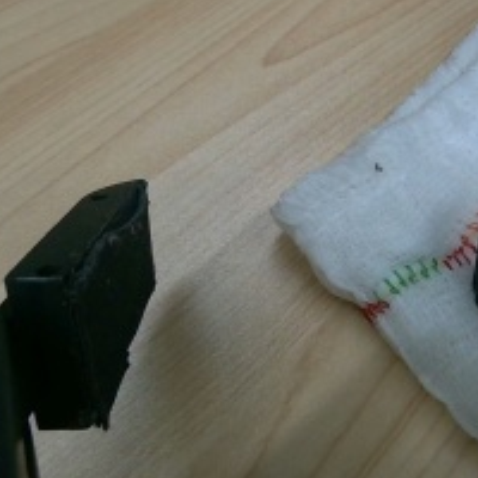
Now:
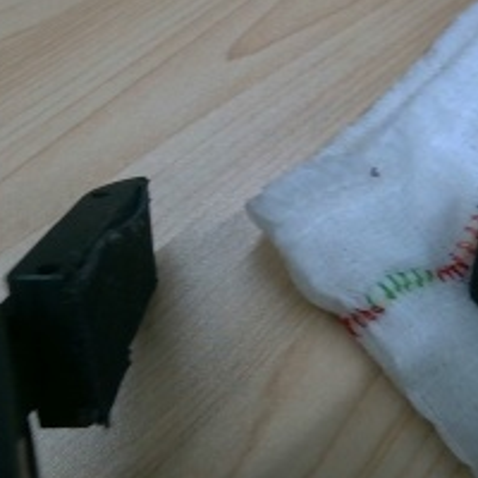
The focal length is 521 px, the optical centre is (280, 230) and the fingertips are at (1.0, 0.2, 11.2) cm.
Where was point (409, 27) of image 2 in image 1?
[433, 34]
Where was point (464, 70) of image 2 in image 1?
out of view
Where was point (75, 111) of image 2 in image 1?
[126, 113]
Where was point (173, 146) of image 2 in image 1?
[214, 145]
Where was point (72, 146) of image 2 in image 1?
[124, 145]
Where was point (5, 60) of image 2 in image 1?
[64, 67]
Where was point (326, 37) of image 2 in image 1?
[355, 43]
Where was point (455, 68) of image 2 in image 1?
[471, 74]
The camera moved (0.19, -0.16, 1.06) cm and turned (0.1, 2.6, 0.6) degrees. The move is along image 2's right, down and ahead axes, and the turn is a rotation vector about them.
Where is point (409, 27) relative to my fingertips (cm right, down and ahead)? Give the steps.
In image 1: (433, 34)
Lens distortion: small
With the camera's turn undone = (433, 34) rotated by (-0.1, -2.6, -0.6) degrees = (406, 36)
Disparity in y = 36 - 27 = 9 px, too small to triangulate
Depth by eye: about 13.8 cm
Right of the camera = (x - centre x) * depth / focal length = (409 - 280) * 13.8 / 521 = 3.4 cm
Down from the camera = (y - centre y) * depth / focal length = (27 - 230) * 13.8 / 521 = -5.4 cm
Offset = (right, down, depth) - fingertips = (3.4, -5.4, 13.8) - (1.0, 0.2, 11.2) = (2.4, -5.6, 2.6) cm
Between the fingers? no
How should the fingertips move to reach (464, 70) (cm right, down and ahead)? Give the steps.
In image 1: out of view, so can't triangulate
Depth by eye: about 11.2 cm
Right of the camera = (x - centre x) * depth / focal length = (464 - 280) * 11.2 / 521 = 4.0 cm
Down from the camera = (y - centre y) * depth / focal length = (70 - 230) * 11.2 / 521 = -3.4 cm
Offset = (right, down, depth) - fingertips = (4.0, -3.4, 11.2) - (1.0, 0.2, 11.2) = (3.0, -3.6, 0.0) cm
Between the fingers? no
